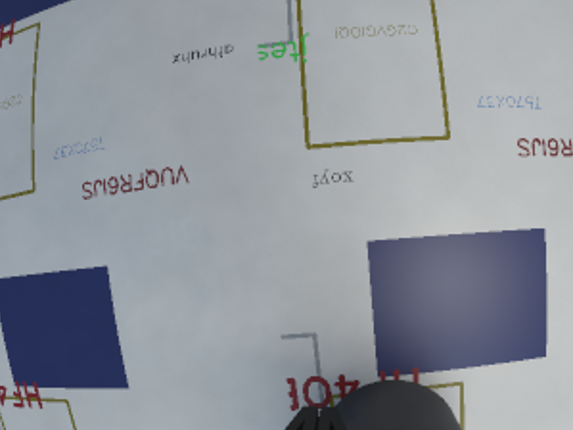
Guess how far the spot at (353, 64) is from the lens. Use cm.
20.0 cm.

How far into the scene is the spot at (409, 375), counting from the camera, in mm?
195 mm.

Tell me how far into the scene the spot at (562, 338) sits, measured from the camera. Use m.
0.184 m.

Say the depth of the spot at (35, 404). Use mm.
225 mm.

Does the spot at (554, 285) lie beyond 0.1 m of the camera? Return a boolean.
True

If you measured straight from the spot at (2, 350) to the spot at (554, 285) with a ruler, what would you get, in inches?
12.4 in.

